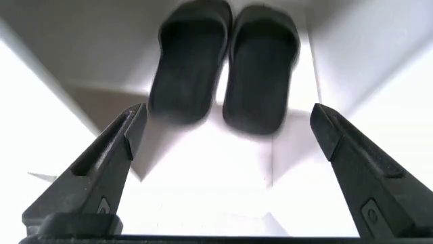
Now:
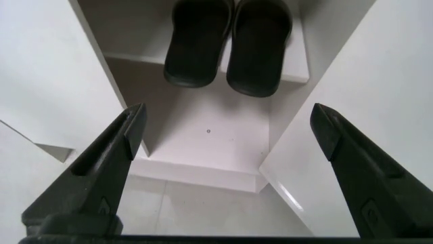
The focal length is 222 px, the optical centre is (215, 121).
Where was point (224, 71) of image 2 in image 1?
[220, 104]
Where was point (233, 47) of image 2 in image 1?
[231, 73]
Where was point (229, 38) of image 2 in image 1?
[226, 63]
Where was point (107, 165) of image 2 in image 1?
on the gripper
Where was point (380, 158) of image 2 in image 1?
on the gripper
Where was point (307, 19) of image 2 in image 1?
[316, 38]
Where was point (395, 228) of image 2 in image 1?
on the gripper
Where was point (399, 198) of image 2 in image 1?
on the gripper
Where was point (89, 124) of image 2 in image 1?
[68, 156]
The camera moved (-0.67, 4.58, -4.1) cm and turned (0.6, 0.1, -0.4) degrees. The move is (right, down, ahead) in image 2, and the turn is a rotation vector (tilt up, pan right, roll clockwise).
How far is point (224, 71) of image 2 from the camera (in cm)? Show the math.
In image 1: (220, 104)
Lens distortion: small
With the camera's turn undone = (220, 104) rotated by (-0.6, -0.1, 0.4) degrees = (220, 106)
Parallax in y = 106 − 71 = 35 px
Pixels from centre = 106 − 121 = -15 px
Depth = (focal length × move down − pixels from centre × move ahead) ÷ parallax = (222 × 4.58 − (-15) × (-4.1)) ÷ 35 = (1016.76 − 61.5) ÷ 35 = 955.26 ÷ 35 = 27.3 cm
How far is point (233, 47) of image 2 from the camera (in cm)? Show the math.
In image 1: (231, 73)
Lens distortion: small
With the camera's turn undone = (231, 73) rotated by (-0.6, -0.1, 0.4) degrees = (231, 76)
Parallax in y = 76 − 47 = 29 px
Pixels from centre = 76 − 121 = -45 px
Depth = (focal length × move down − pixels from centre × move ahead) ÷ parallax = (222 × 4.58 − (-45) × (-4.1)) ÷ 29 = (1016.76 − 184.5) ÷ 29 = 832.26 ÷ 29 = 28.7 cm
